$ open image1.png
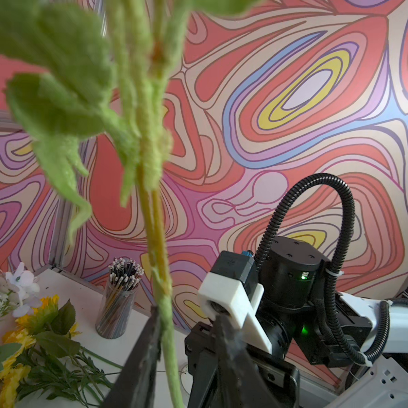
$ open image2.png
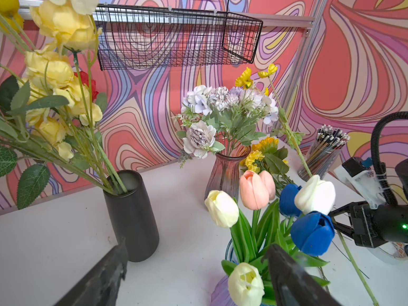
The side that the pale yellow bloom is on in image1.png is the left.
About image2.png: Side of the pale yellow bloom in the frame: left.
